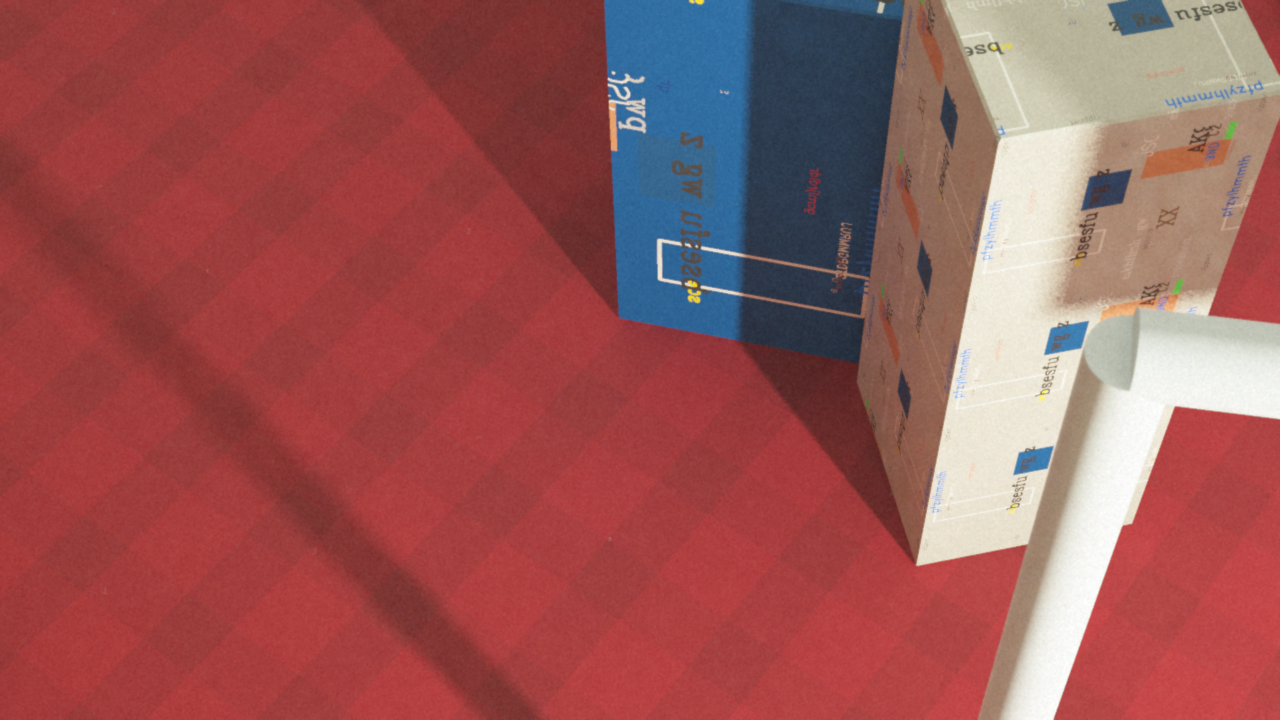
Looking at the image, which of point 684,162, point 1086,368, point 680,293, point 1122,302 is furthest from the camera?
point 680,293

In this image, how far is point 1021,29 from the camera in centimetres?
48.8

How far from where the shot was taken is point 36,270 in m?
0.71

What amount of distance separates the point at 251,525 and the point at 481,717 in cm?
10.1

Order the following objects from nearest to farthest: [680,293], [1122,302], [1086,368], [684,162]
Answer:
[1086,368] < [1122,302] < [684,162] < [680,293]

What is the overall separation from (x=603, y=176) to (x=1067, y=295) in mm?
239

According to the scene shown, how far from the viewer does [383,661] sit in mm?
622

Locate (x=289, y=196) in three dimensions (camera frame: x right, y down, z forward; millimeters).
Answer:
(-123, -58, 724)

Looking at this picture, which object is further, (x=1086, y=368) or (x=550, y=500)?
(x=550, y=500)

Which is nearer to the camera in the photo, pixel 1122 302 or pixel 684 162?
pixel 1122 302

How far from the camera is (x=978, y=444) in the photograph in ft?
1.91

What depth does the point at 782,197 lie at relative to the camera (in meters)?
0.62

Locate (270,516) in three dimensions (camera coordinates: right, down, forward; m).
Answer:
(-0.117, 0.050, 0.651)

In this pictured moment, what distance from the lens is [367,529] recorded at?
64.8cm

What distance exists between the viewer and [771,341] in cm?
68.0

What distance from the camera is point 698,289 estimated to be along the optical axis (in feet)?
2.19

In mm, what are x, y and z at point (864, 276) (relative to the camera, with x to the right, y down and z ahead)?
(70, -26, 639)

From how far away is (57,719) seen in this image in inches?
24.13

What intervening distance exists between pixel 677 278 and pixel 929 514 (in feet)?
0.38

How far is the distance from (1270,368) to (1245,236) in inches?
19.16

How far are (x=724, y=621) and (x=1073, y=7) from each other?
0.744 feet

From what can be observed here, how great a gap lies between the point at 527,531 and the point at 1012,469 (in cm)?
15.3

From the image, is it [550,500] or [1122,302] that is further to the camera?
[550,500]
